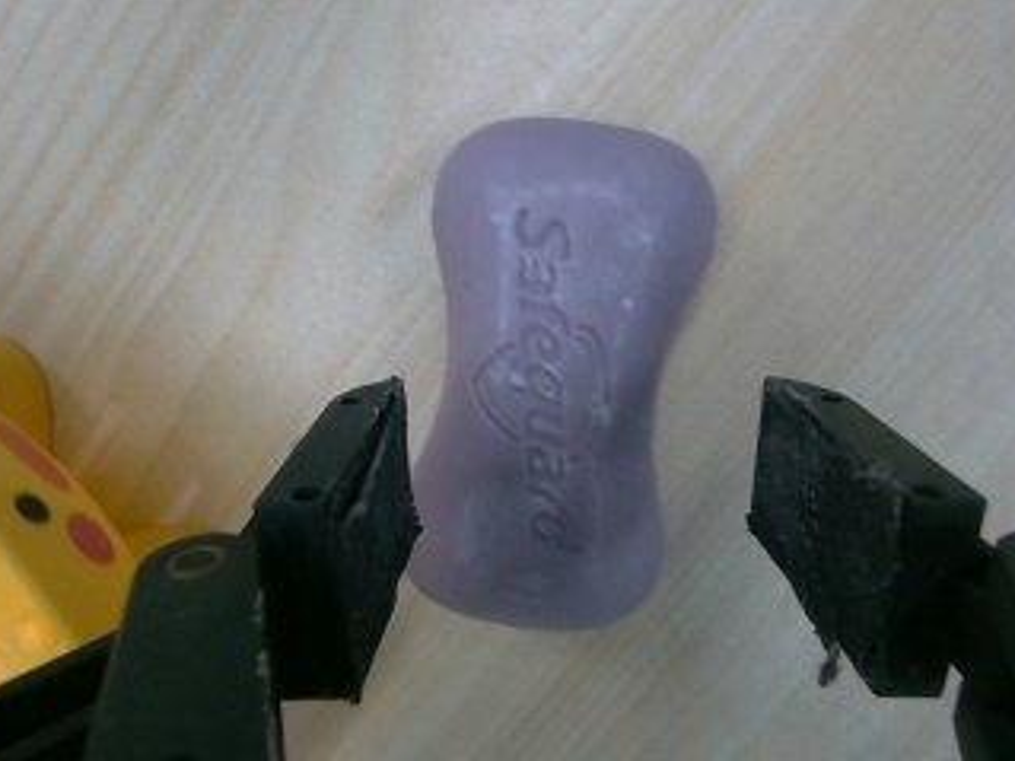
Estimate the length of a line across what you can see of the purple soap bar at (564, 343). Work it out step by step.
Physical size ~ 8.8 cm
Edge pixels: (545, 624), (580, 122)
Apparent size = sqrt((580 - 545)**2 + (624 - 122)**2) = 503 px
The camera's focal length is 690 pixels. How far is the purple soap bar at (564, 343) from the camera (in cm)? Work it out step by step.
Distance from the camera = focal length * physical size / apparent size = 690 * 8.8 / 503 = 12.1 cm
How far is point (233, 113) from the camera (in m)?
0.145
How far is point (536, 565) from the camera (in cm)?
11.9
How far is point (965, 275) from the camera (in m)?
0.141
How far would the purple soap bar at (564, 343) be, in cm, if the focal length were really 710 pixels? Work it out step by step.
Distance from the camera = focal length * physical size / apparent size = 710 * 8.8 / 503 = 12.4 cm
